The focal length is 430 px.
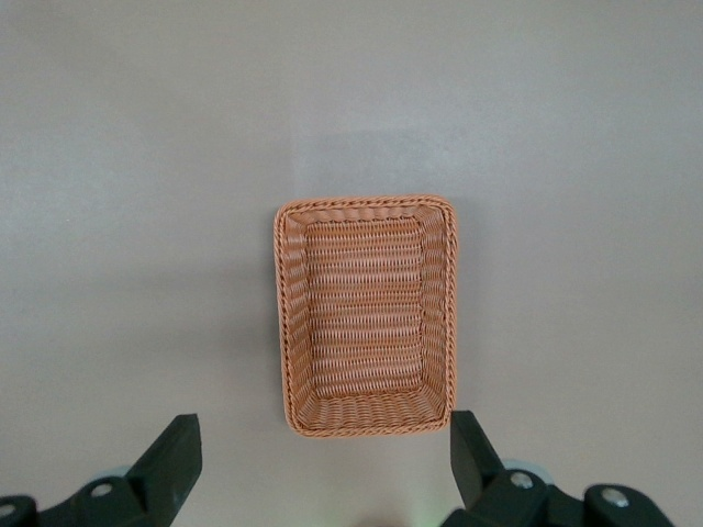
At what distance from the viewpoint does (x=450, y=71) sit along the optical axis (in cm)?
59.5

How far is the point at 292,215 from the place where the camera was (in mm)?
584

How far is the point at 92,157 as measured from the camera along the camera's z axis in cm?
60.9

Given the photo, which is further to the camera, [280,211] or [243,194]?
[243,194]

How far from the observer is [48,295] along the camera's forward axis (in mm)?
639

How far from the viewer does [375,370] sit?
65.9cm

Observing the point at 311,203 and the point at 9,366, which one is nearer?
the point at 311,203

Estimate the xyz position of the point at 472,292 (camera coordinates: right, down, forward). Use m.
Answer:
(0.179, 0.041, 0.643)

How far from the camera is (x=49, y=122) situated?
60.1 centimetres

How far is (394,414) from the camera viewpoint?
63.2cm

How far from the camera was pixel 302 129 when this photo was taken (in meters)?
0.605

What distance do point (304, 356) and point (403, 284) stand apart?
183mm

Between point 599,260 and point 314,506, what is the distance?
0.595m

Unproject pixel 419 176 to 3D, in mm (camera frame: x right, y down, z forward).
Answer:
(94, -129, 617)

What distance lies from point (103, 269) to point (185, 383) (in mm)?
212

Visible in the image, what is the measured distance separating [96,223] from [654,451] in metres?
0.944

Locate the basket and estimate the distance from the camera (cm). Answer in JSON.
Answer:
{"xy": [366, 315], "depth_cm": 64.5}

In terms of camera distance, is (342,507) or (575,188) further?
(342,507)
